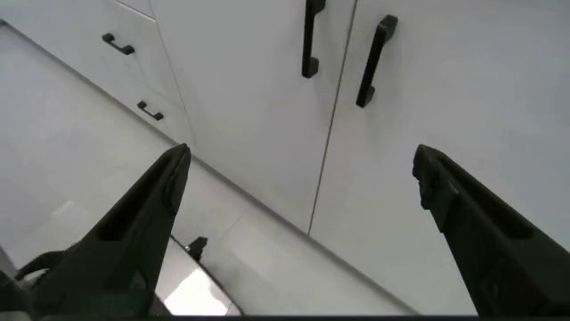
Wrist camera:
Question: Say the depth of the spot at pixel (x=52, y=72). Report lengths in centimeters.
Answer: 128.3 centimetres

Question: How far away does the spot at pixel (x=74, y=160) sit from the point where this was shot in centimeters?
Answer: 103.6 centimetres

Question: Tell me the distance between the camera and the spot at pixel (x=286, y=63). Report lengths in centimeters.
Answer: 39.7 centimetres

